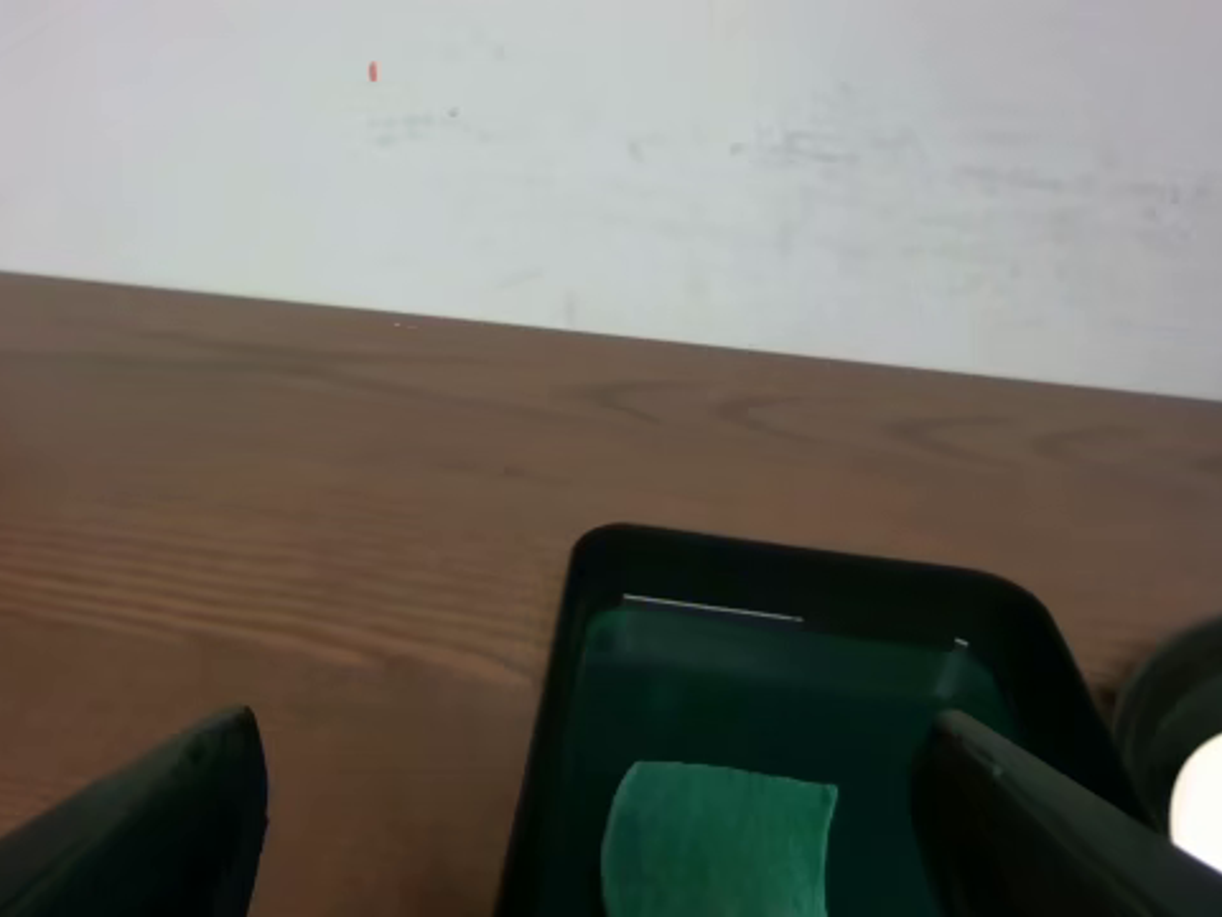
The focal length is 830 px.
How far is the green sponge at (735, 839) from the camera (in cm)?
23.9
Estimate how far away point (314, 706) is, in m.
0.30
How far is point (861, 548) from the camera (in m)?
0.41
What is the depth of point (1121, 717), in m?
0.29
